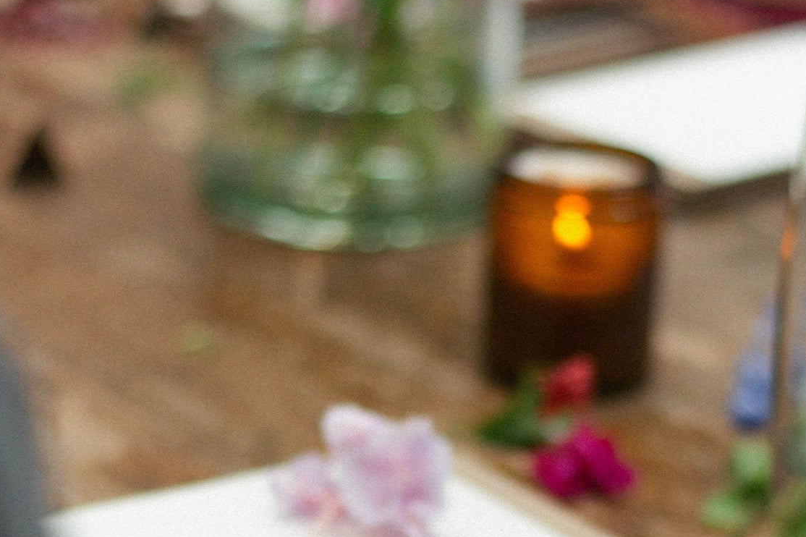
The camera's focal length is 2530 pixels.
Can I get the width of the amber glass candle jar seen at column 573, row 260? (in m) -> 0.067 m
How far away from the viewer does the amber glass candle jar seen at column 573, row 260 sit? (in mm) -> 1054 mm
